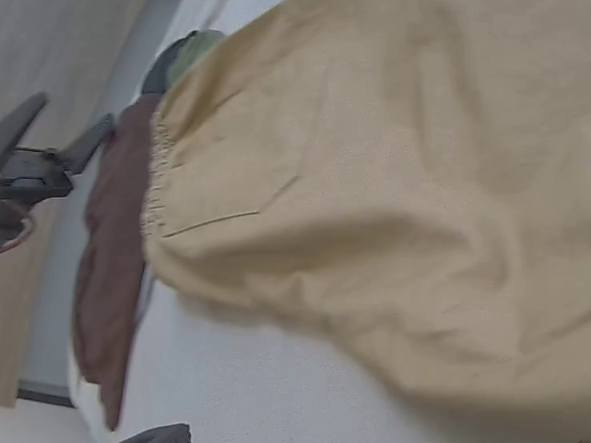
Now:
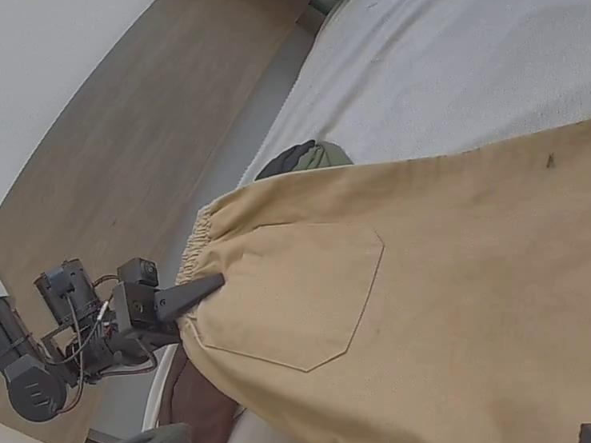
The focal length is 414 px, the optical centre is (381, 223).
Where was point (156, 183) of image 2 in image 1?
[50, 111]
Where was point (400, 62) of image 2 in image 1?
out of view
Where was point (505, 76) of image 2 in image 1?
out of view
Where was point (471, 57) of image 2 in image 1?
out of view
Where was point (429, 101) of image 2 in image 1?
out of view
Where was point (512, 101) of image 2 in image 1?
out of view
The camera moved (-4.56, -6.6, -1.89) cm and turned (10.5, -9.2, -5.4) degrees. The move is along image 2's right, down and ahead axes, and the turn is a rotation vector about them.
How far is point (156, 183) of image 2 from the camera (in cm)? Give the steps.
Same point in image 1: (50, 111)
Lens distortion: too large to triangulate
Estimated depth: about 94.2 cm
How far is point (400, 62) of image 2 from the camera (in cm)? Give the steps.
Same point in image 1: out of view, so can't triangulate
Estimated depth: about 57.9 cm
